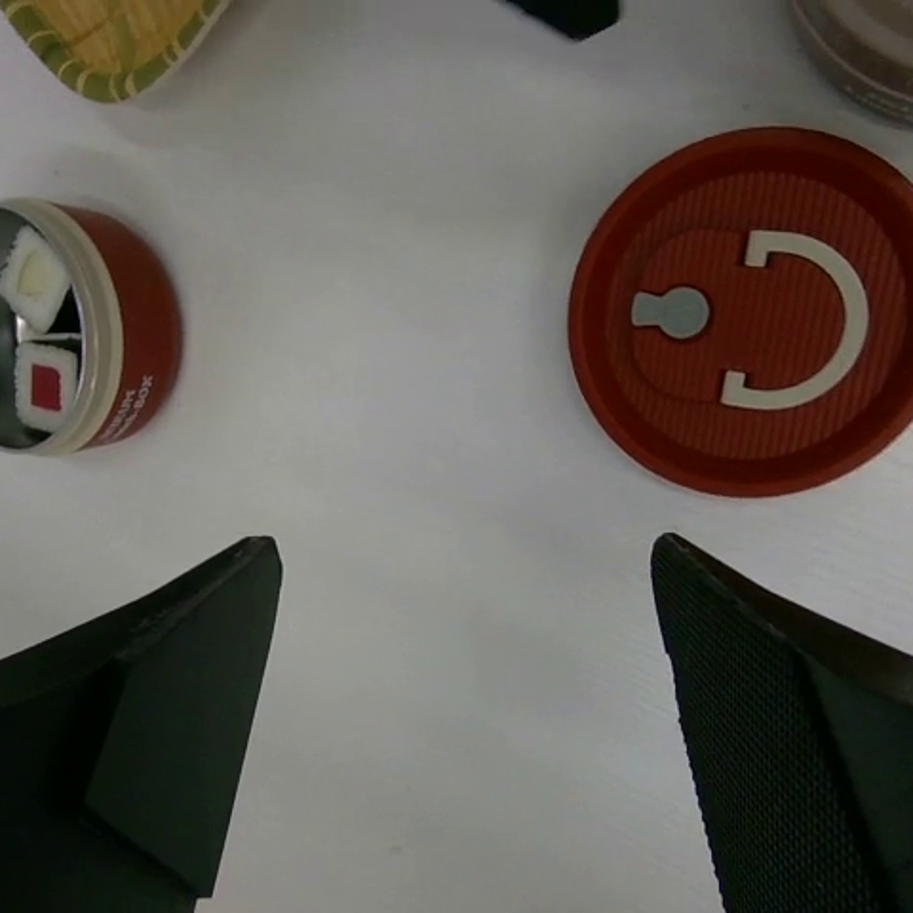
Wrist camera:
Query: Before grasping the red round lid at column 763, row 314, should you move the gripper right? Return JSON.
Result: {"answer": true}
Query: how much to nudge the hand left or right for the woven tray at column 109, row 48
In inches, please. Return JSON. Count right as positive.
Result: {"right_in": -6.0}
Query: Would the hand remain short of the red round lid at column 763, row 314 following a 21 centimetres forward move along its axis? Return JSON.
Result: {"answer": false}
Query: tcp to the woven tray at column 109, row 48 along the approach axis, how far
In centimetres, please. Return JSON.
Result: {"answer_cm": 25.3}
